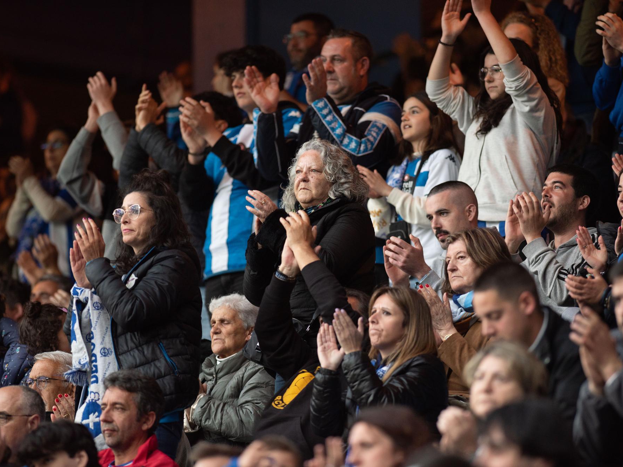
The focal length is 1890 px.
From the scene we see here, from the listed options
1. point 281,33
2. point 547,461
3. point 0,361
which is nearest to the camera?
point 547,461

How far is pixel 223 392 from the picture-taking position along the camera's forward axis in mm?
9898

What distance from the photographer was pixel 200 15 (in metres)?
18.8

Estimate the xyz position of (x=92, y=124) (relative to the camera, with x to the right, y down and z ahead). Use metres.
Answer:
(-1.60, -0.79, 13.78)

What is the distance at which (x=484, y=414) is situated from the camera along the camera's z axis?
18.5ft

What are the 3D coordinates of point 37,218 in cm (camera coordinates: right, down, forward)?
(-231, -12, 1589)

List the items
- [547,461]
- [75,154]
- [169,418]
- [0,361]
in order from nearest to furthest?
[547,461], [169,418], [0,361], [75,154]

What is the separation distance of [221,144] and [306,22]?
329 centimetres

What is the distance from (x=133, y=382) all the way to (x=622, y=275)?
8.46 ft

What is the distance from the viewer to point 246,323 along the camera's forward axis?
34.4ft

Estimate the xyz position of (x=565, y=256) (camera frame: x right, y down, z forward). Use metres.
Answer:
(1.20, 0.11, 8.93)

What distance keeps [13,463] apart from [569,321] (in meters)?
2.44

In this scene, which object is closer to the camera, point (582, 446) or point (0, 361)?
point (582, 446)

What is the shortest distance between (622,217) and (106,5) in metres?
16.8

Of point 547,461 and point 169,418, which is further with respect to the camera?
point 169,418

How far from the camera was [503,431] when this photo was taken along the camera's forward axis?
16.5 feet

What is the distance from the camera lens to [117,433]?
776cm

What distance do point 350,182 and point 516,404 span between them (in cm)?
386

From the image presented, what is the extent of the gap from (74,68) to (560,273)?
1692 cm

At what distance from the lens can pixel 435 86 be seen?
35.6 feet

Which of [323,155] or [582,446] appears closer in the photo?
[582,446]

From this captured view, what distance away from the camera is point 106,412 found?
7815 millimetres

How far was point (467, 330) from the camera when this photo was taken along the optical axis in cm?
852
